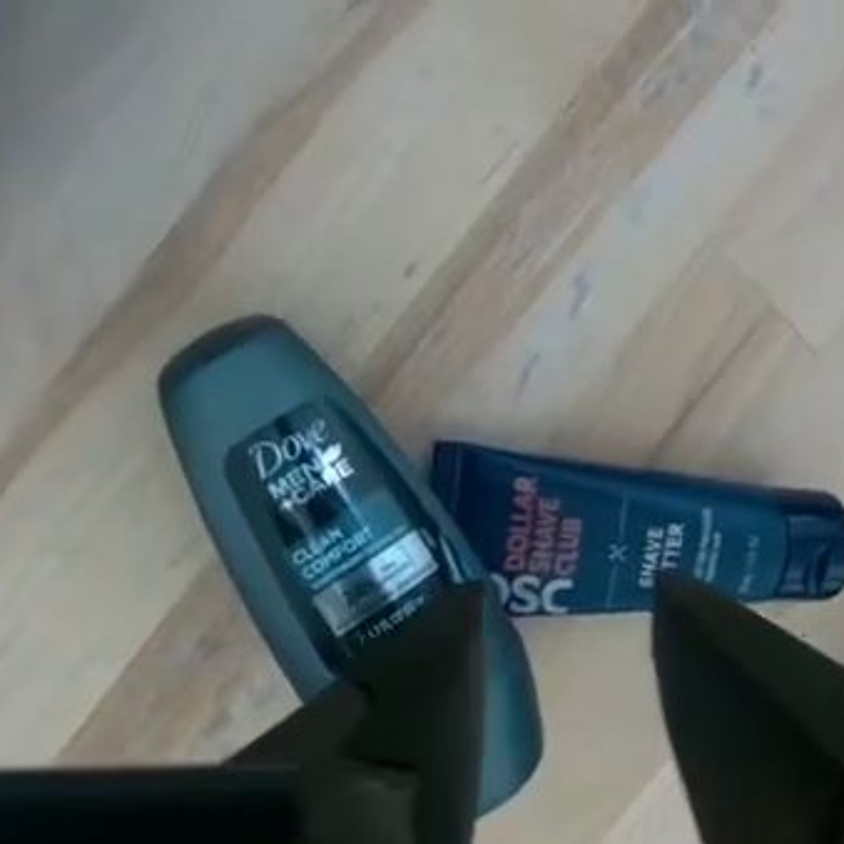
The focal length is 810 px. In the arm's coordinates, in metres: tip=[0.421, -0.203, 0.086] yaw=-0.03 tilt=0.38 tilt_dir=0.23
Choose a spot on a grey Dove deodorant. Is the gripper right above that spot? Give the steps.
Grey Dove deodorant: pixel (309, 509)
Where the gripper would land: (439, 484)
Gap right in the picture ≈ -0.026 m
Gap up in the picture ≈ -0.001 m
Picture right, in the arm's axes = (cos(yaw), sin(yaw)) = (cos(-0.03), sin(-0.03)) = (1.000, -0.030)
Picture up, in the arm's axes = (-sin(yaw), cos(yaw)) = (0.030, 1.000)
Move = gap right × picture right + gap up × picture up = -0.026 × (1.000, -0.030) + (-0.001) × (0.030, 1.000) = (-0.026, 0.000) m
New position = tip + move = (0.421, -0.203) + (-0.026, 0.000) = (0.395, -0.203) m
Distance to move = √((-0.026)² + 0.000²) = 0.026 m
Lined up (within 0.02 m)? 0.026 ≥ 0.02, so no
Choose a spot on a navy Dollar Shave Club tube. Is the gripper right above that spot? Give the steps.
Navy Dollar Shave Club tube: pixel (646, 548)
Where the gripper would land: (439, 484)
Gap right in the picture ≈ 0.052 m
Gap up in the picture ≈ -0.022 m
Picture right, in the arm's axes = (cos(yaw), sin(yaw)) = (cos(-0.03), sin(-0.03)) = (1.000, -0.030)
Picture up, in the arm's axes = (-sin(yaw), cos(yaw)) = (0.030, 1.000)
Move = gap right × picture right + gap up × picture up = 0.052 × (1.000, -0.030) + (-0.022) × (0.030, 1.000) = (0.051, -0.024) m
New position = tip + move = (0.421, -0.203) + (0.051, -0.024) = (0.472, -0.227) m
Distance to move = √(0.051² + (-0.024)²) = 0.056 m
Lined up (within 0.02 m)? 0.056 ≥ 0.02, so no
